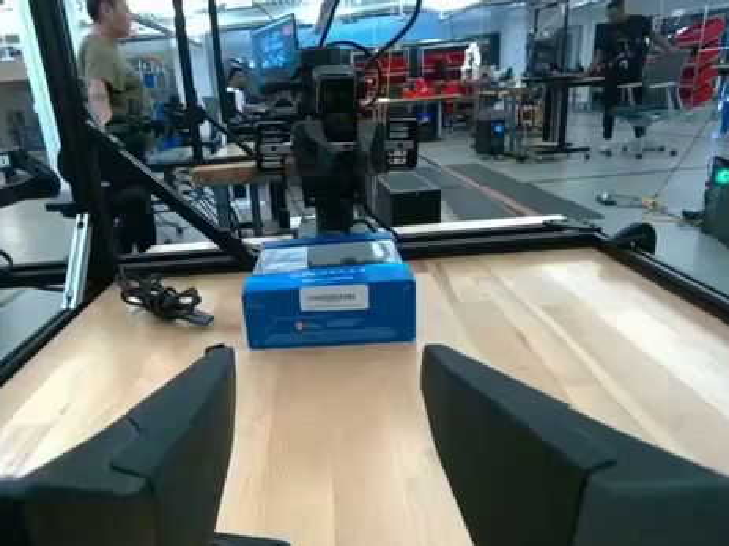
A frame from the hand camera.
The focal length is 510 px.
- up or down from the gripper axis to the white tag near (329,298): down
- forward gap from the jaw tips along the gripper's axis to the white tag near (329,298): 375 mm
